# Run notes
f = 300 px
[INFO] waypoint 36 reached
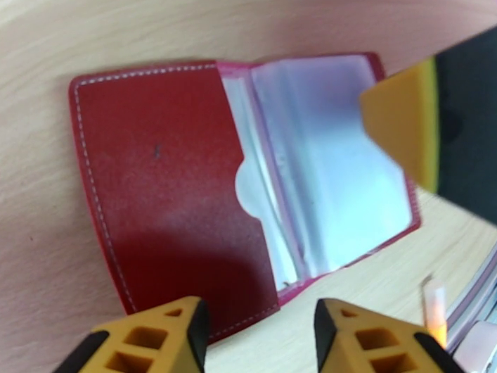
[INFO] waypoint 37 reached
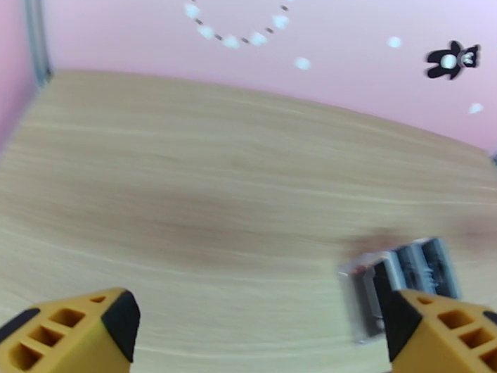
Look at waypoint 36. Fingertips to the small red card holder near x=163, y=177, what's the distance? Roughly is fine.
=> Looks like 0.06 m.
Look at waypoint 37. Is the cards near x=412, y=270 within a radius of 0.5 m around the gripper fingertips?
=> Yes.
